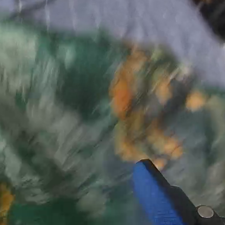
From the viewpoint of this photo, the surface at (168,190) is 9 cm away.
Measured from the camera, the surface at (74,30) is 34 cm away.
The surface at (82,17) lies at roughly 37 cm from the camera.
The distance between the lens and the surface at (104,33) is 38 cm.
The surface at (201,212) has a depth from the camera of 8 cm.
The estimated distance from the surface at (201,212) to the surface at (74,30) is 32 cm.
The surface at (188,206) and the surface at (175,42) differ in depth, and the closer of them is the surface at (188,206).
